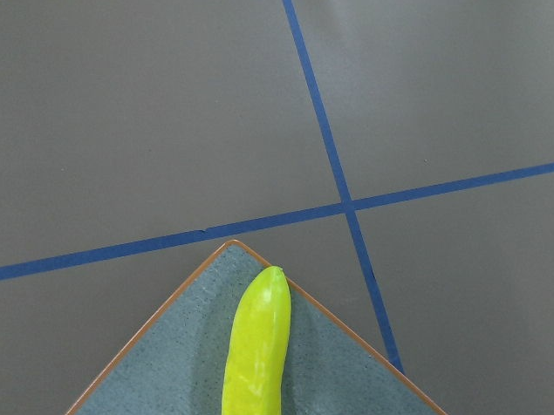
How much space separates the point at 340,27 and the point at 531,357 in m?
0.380

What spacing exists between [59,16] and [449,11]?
0.423 meters

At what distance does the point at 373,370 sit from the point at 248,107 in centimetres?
25.3

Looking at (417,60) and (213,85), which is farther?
(417,60)

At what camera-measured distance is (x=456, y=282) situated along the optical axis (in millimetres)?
381

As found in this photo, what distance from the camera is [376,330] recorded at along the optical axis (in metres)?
0.352

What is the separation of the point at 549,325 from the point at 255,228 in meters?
0.300

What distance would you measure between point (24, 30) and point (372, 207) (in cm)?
35.6

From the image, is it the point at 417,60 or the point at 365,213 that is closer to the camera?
the point at 365,213

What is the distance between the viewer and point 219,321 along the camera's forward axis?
275 mm

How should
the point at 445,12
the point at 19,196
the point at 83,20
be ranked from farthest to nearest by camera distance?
1. the point at 445,12
2. the point at 83,20
3. the point at 19,196

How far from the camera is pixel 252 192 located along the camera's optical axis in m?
0.364

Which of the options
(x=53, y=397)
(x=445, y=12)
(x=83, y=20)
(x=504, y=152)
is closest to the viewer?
(x=53, y=397)

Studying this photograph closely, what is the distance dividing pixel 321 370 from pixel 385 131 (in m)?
0.243

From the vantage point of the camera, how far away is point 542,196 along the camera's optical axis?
1.411ft

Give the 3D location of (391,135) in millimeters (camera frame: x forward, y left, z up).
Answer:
(412, -116, 73)

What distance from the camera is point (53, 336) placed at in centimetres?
29.9

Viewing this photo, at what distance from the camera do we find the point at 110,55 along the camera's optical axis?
373mm

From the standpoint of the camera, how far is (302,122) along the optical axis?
1.295ft

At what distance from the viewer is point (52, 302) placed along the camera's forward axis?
1.001 ft

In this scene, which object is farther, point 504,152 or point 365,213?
point 504,152

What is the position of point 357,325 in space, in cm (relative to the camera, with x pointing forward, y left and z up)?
(34.9, -6.9, -10.2)

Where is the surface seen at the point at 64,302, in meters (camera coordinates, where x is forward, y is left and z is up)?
(0.307, 0.161, -0.073)
